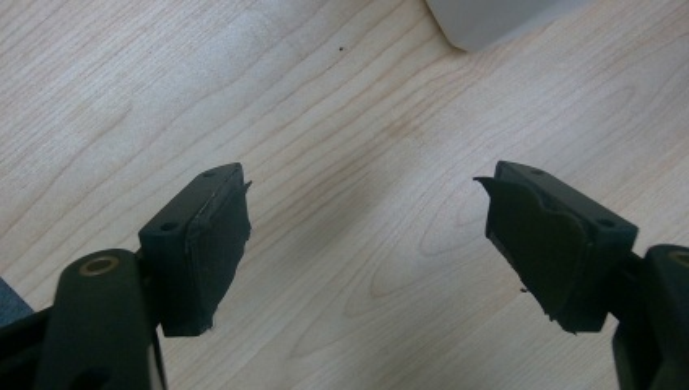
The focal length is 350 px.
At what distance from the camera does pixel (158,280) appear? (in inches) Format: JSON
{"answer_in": 3}
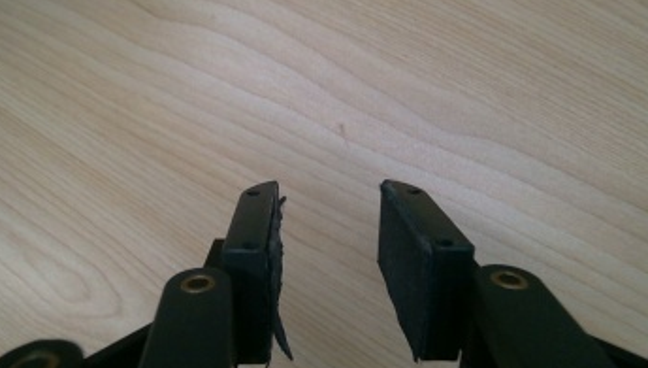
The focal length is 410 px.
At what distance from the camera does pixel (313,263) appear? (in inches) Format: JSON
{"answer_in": 6}
